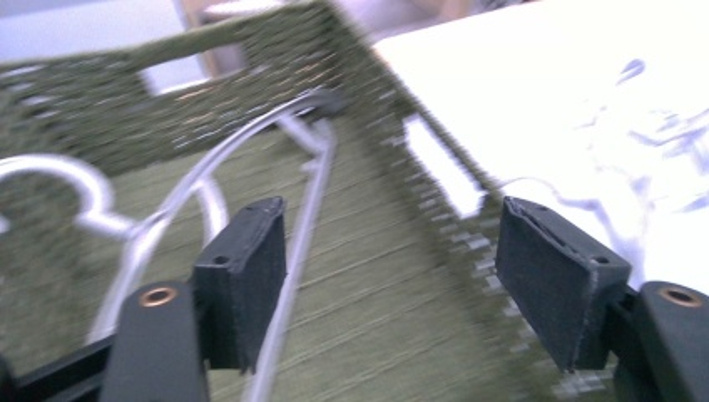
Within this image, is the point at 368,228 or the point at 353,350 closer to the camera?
the point at 353,350

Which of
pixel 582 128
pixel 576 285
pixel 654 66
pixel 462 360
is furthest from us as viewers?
pixel 654 66

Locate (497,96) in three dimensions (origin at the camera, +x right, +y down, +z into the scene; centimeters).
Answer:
(15.9, -11.7, 40.4)

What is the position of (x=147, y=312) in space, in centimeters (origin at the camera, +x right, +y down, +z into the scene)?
(-3.6, 1.9, 6.2)

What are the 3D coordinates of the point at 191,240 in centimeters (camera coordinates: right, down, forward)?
(-13.2, 3.2, 29.2)

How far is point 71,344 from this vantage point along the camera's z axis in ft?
0.764

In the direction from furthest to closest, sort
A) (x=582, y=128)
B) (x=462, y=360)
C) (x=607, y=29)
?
(x=607, y=29) > (x=582, y=128) > (x=462, y=360)

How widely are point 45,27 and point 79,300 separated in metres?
1.234

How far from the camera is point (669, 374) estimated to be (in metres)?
0.050

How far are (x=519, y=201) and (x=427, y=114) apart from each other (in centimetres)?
12.2

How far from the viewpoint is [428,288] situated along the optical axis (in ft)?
0.845

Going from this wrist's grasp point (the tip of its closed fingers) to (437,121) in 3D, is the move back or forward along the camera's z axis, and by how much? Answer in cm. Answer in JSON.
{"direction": "forward", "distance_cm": 8.7}

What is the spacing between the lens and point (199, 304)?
0.070 m

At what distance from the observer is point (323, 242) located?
0.286 meters

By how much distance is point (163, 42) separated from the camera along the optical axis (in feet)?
0.926

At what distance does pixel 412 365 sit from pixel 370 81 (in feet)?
0.664

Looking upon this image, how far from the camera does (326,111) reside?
0.369 m

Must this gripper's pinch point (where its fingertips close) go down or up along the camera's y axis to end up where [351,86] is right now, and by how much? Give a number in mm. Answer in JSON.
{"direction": "up", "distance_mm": 110}

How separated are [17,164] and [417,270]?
0.842ft

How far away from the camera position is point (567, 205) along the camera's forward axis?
1.006 feet

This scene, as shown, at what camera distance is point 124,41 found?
1.183 meters

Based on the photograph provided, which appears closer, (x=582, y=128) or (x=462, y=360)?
(x=462, y=360)

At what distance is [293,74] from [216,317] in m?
0.310

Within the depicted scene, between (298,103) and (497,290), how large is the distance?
250 millimetres

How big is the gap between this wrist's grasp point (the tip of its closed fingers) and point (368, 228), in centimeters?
17.8

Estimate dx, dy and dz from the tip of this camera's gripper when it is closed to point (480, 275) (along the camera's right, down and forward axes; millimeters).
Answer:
(66, 37, 104)

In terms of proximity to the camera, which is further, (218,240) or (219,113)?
(219,113)
